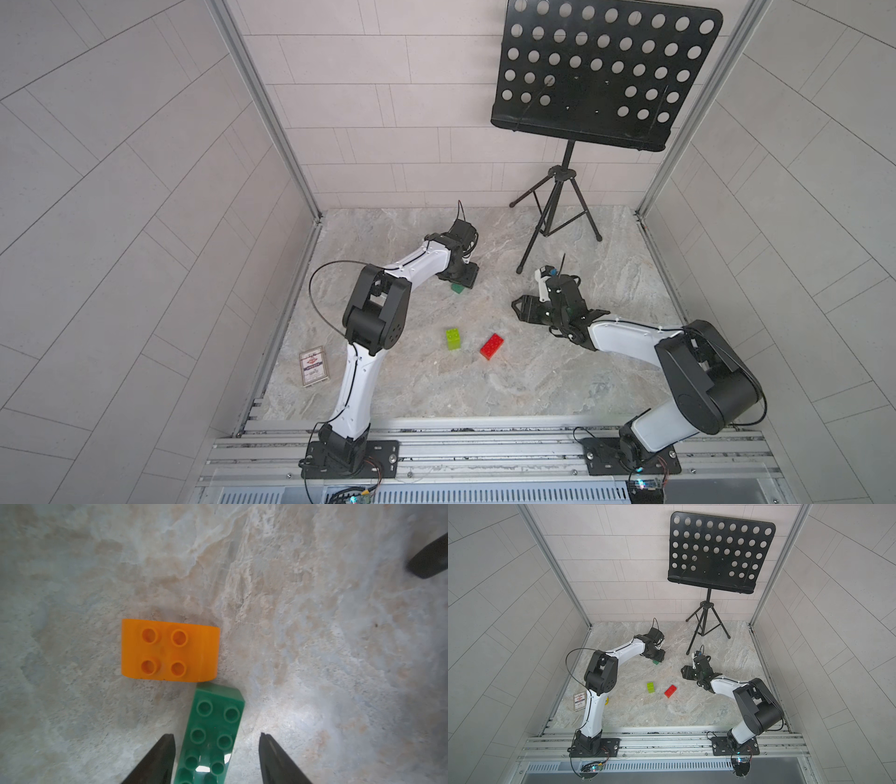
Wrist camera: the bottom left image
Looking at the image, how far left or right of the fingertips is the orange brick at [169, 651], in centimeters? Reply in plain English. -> In the left-right direction, the orange brick at [169, 651] is displaced from the claw by 2.7 centimeters to the left.
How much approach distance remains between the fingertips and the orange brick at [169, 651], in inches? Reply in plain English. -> In the gripper's forward direction, the gap from the tips to the orange brick at [169, 651] measures 0.6 inches.
